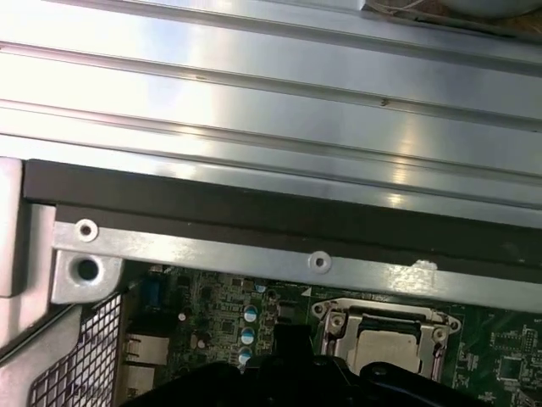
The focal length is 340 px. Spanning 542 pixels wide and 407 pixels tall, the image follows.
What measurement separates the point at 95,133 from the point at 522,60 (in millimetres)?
313

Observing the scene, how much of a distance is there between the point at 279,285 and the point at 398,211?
161mm

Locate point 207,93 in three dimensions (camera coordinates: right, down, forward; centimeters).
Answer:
(-4.3, -8.1, 23.8)

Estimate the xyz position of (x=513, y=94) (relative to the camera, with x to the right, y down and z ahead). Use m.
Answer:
(0.180, -0.083, 0.244)

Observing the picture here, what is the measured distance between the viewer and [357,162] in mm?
246

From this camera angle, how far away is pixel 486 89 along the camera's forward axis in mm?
243

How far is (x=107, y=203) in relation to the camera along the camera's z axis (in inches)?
2.74

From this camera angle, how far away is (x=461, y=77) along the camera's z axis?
0.796 ft

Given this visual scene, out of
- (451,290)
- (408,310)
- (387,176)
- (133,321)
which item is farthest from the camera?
(387,176)

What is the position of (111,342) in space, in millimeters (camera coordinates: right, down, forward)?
(-84, 72, 178)

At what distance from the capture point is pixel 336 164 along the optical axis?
0.25 metres

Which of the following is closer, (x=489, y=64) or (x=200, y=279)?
(x=200, y=279)

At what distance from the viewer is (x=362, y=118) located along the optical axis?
0.802 ft

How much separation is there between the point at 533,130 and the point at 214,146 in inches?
9.35

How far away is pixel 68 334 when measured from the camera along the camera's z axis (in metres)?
0.09

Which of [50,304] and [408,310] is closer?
[50,304]

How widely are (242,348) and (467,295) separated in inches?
7.00

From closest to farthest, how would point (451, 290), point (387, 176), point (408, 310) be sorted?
point (451, 290) < point (408, 310) < point (387, 176)

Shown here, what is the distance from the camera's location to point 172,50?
0.23 m

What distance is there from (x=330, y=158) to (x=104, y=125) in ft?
0.53

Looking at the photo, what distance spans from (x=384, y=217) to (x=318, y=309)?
0.17m

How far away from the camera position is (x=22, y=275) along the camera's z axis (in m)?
0.07

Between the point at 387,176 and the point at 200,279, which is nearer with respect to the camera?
the point at 200,279
